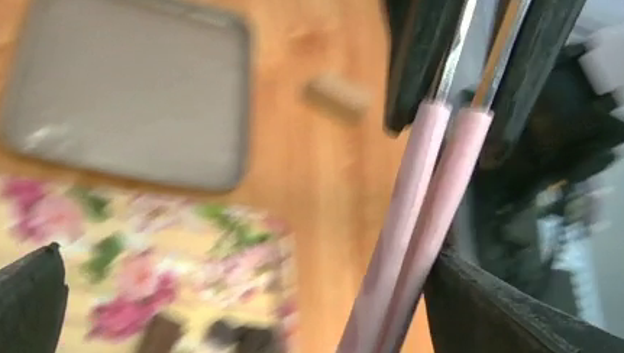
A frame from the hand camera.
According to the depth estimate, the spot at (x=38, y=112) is 44.2 cm from the camera.
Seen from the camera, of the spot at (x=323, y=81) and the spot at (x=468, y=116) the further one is the spot at (x=323, y=81).
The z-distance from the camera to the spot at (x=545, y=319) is 10.5 cm.
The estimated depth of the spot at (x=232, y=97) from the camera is 52.1 cm.
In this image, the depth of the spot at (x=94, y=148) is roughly 44.5 cm.
